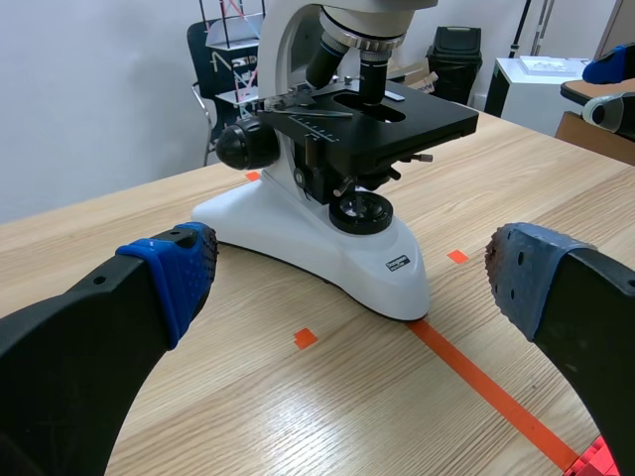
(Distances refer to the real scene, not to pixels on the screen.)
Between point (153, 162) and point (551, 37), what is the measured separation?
2.356 meters

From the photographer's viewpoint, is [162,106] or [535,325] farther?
[162,106]

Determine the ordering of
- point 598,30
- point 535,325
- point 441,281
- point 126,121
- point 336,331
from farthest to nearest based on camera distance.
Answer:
point 598,30
point 126,121
point 441,281
point 336,331
point 535,325

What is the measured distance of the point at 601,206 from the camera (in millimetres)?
544

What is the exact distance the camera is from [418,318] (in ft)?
1.261

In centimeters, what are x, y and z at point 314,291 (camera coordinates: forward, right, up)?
(42.1, -0.7, -4.9)

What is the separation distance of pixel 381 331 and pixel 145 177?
1430 mm

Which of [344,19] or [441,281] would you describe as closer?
[344,19]

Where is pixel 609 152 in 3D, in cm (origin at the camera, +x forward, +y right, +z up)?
(90.5, 67.7, 21.8)

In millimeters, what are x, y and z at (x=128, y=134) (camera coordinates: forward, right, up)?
(1434, -712, 411)

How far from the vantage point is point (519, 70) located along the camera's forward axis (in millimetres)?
1817

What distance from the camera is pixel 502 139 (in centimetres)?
72.4

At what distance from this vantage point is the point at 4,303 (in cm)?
40.8

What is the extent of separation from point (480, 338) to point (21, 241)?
0.557 meters

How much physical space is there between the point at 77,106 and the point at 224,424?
137.8 centimetres

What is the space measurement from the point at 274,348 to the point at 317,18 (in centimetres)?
30.6

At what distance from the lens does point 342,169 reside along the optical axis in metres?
0.279

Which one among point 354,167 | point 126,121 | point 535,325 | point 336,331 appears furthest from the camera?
point 126,121

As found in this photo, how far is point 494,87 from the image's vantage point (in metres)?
1.941

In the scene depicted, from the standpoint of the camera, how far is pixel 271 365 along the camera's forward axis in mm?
349

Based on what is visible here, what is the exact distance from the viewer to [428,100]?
1.131 ft

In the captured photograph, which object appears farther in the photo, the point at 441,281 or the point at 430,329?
the point at 441,281
